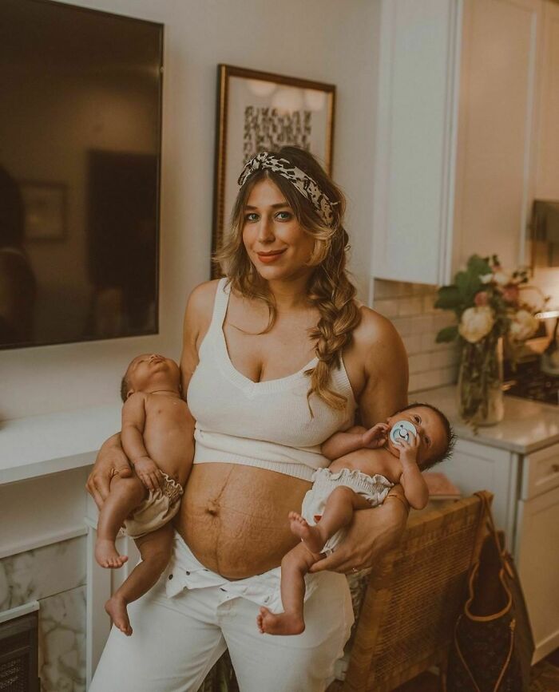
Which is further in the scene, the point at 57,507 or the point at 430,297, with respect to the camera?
the point at 430,297

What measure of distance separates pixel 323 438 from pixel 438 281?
1493 mm

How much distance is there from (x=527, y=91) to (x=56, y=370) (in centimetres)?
215

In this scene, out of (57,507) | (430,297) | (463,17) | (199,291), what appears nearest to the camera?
(199,291)

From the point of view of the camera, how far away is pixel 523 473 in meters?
2.70

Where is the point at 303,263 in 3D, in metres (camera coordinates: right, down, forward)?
(0.05, -0.17, 1.54)

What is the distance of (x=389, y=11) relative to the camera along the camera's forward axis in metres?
2.91

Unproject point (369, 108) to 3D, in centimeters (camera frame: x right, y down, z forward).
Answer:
(35, -94, 296)

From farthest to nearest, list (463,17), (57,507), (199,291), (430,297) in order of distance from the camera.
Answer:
1. (430,297)
2. (463,17)
3. (57,507)
4. (199,291)

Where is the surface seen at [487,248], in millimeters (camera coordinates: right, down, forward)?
(823, -385, 2979)

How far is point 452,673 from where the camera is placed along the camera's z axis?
8.04ft

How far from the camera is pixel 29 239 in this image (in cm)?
193

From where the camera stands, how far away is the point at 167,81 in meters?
2.30

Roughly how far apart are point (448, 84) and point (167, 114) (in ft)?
3.54

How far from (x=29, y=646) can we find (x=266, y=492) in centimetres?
100

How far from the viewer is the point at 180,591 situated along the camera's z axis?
1529 millimetres

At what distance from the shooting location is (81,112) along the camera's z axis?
78.0 inches

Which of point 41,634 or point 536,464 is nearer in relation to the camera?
point 41,634

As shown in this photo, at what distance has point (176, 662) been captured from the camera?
59.9 inches

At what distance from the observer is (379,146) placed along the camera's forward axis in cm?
299

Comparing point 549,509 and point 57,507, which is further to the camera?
point 549,509

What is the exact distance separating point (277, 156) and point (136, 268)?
0.78 metres

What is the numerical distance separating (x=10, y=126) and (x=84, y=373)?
2.45 ft
